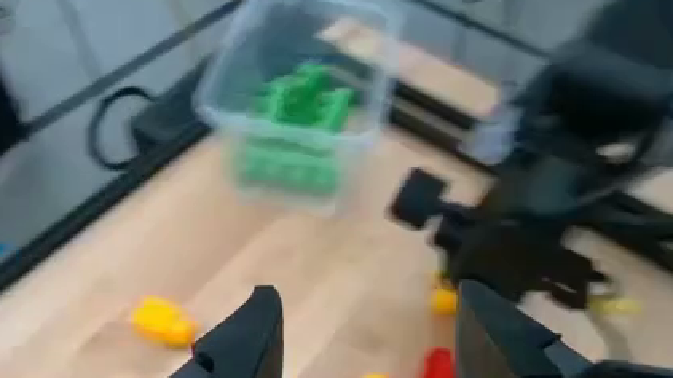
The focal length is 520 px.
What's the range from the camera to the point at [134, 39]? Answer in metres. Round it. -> 2.21 m
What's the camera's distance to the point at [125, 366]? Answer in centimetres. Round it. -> 48 cm
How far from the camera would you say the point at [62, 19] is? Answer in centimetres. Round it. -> 225 cm
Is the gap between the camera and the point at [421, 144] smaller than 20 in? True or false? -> false
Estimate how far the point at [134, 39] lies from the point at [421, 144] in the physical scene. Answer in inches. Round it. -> 74 in
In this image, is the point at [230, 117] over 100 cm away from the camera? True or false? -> false
